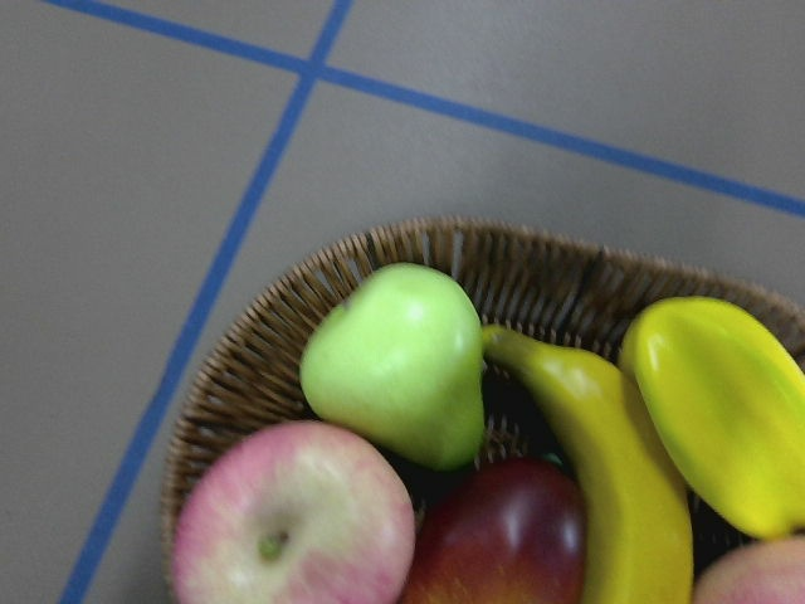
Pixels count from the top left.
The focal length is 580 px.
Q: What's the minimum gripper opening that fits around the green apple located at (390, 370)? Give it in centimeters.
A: approximately 6.6 centimeters
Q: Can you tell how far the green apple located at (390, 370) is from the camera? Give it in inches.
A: approximately 8.0 inches
